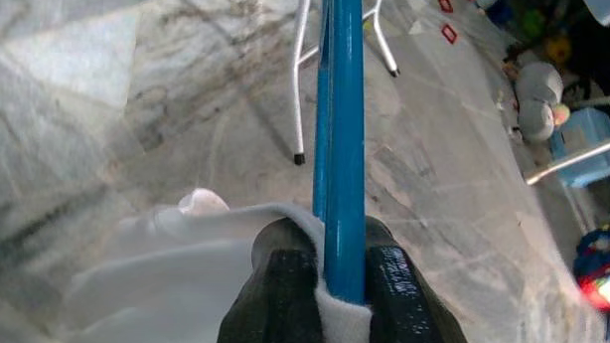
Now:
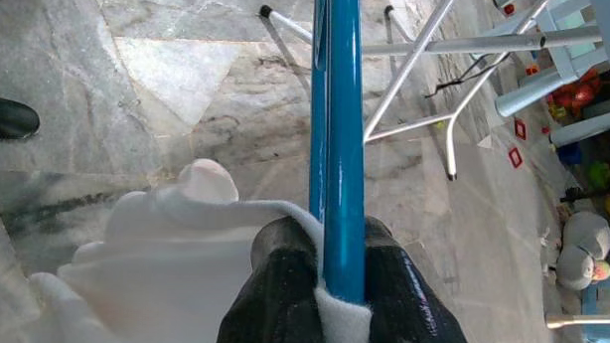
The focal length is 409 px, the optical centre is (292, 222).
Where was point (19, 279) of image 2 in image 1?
[13, 316]
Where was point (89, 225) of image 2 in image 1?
[61, 242]
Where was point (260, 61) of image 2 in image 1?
[164, 19]
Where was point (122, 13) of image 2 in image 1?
out of view
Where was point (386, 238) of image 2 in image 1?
on the gripper
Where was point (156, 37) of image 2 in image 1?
[45, 28]
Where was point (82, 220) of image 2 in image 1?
[51, 239]
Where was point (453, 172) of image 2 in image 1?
[394, 68]
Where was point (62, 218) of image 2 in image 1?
[30, 244]
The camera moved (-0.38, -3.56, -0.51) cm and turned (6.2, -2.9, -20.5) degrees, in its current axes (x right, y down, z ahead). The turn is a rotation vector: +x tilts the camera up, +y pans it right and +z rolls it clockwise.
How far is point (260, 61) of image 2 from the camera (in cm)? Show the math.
Match in image 1: (164, 19)
Lens distortion: small
Corrected for the turn = (164, 19) rotated by (-6.2, 2.9, 20.5) degrees = (258, 46)
Parallax in y = 46 - 61 = -15 px
Pixels from centre = 46 - 222 = -176 px
Depth = (focal length * move down - pixels from centre * move ahead) / parallax = (409 * (-3.56) - (-176) * (-0.51)) / (-15) = (-1456.04 - 89.76) / (-15) = -1545.8 / (-15) = 103.1 cm
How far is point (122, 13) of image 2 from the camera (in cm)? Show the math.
Match in image 1: out of view, so can't triangulate
Depth ~ 87.4 cm
